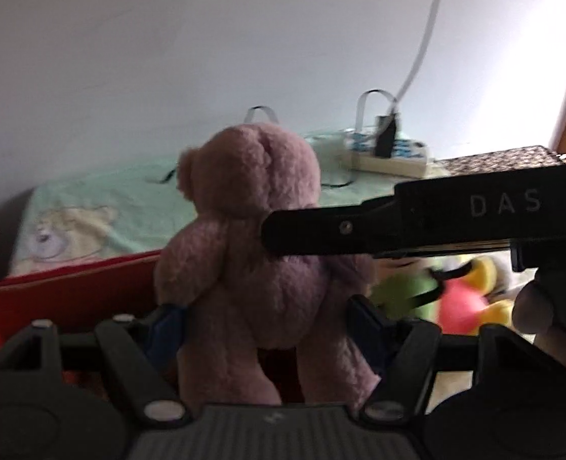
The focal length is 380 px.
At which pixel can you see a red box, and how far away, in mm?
[62,293], 282 mm

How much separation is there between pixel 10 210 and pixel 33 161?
11.2cm

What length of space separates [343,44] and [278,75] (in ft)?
0.437

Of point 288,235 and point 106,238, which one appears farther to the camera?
point 106,238

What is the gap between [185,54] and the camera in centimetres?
54.8

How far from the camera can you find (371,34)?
0.631 metres

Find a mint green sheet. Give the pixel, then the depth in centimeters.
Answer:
(123, 206), 54.6 centimeters

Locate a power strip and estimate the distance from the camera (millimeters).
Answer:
(397, 157), 619 millimeters

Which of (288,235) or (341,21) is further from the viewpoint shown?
(341,21)

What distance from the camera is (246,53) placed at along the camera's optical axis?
0.583 m

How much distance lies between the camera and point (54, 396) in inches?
2.39

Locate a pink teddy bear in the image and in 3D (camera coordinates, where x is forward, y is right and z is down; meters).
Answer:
(255, 237), at (0.144, -0.010, 0.003)

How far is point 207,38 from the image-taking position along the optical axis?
54.4 cm

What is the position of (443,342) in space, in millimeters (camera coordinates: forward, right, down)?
(96, 44, 31)

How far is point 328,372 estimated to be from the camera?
0.140 meters

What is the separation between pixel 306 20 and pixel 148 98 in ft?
0.954

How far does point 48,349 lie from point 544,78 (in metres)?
1.214

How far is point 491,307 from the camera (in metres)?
0.337

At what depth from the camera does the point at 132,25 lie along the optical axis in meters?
0.487

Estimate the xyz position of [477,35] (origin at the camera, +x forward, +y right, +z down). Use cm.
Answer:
(70.0, 43.0, -43.2)

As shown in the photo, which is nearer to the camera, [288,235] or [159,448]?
[159,448]
